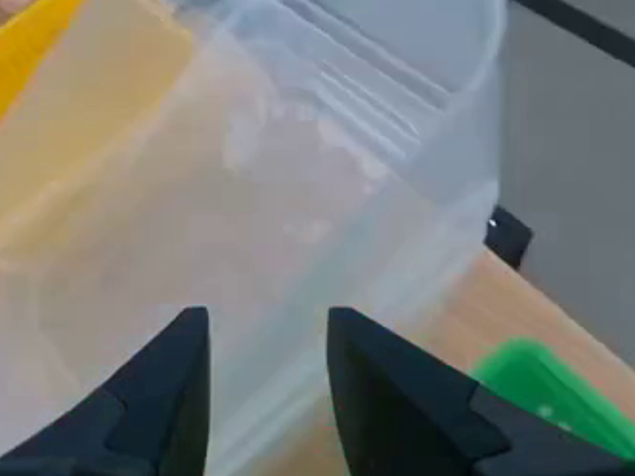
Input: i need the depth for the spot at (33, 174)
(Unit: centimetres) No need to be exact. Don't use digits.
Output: Twenty-seven centimetres
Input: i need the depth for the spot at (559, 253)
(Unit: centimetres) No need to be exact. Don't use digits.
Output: One hundred thirty-four centimetres
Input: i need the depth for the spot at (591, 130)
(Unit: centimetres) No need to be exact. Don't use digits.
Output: One hundred forty-six centimetres
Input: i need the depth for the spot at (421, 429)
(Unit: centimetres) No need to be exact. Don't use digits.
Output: Seven centimetres
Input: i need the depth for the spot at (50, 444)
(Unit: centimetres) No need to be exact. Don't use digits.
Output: Six centimetres
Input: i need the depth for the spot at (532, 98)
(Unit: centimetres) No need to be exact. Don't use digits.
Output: One hundred fifty-one centimetres
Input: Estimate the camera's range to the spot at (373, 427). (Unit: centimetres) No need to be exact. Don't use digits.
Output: Nine centimetres
